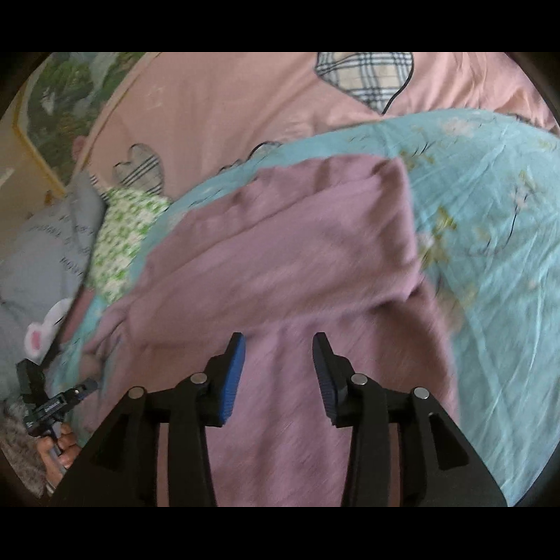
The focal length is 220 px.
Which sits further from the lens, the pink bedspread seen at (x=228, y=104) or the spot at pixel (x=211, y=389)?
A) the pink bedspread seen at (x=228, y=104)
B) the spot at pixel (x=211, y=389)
A
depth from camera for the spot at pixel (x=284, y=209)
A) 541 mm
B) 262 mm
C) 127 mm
B
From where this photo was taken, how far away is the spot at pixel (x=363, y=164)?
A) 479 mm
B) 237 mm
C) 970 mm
B
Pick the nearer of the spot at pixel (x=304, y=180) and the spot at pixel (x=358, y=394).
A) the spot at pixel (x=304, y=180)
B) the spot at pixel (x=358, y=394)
B
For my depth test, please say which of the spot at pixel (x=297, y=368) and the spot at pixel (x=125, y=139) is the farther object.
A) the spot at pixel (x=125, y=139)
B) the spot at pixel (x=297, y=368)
A
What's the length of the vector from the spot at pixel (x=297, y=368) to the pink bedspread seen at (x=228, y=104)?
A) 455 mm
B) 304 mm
A
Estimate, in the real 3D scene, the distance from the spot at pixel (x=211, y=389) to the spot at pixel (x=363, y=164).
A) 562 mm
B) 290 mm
B
